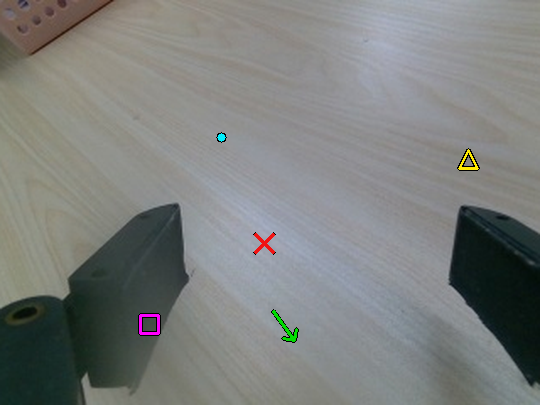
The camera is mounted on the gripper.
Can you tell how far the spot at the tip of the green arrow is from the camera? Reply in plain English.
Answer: Roughly 142 mm from the viewpoint.
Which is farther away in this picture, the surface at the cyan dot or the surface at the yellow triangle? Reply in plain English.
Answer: I'd go with the surface at the cyan dot.
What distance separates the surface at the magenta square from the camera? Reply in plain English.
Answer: Its depth is about 80 mm.
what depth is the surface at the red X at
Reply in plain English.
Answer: It's about 170 mm away.
